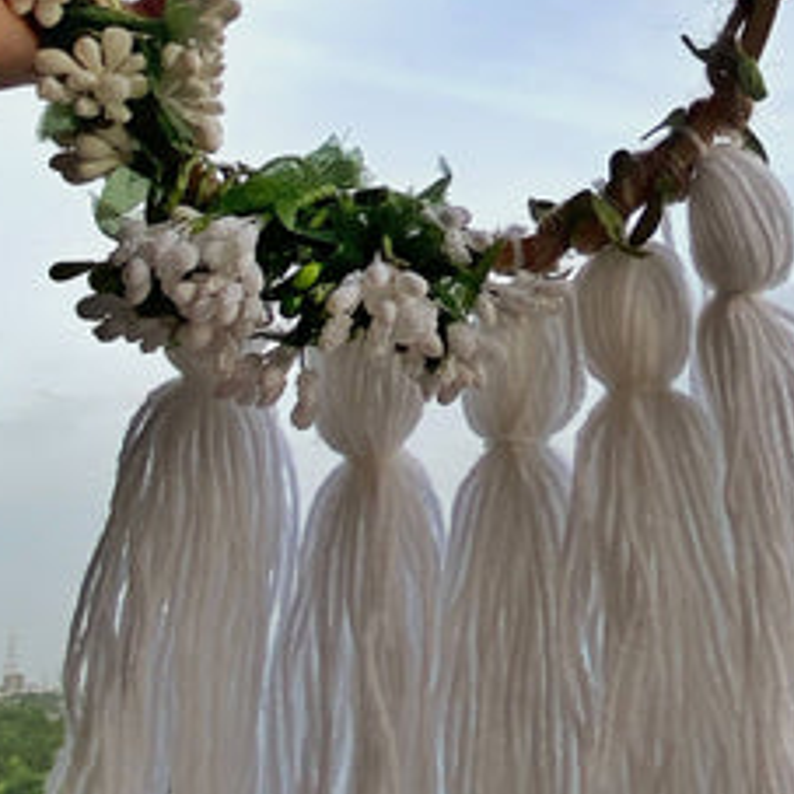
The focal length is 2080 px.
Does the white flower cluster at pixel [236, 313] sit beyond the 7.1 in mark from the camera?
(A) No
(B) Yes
(B)
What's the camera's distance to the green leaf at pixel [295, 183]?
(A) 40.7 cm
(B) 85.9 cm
(A)
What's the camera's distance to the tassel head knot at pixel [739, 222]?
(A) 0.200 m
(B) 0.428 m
(B)
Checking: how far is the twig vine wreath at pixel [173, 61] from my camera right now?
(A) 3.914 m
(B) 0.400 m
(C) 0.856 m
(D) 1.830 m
(B)
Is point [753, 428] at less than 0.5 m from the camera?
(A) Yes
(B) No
(A)
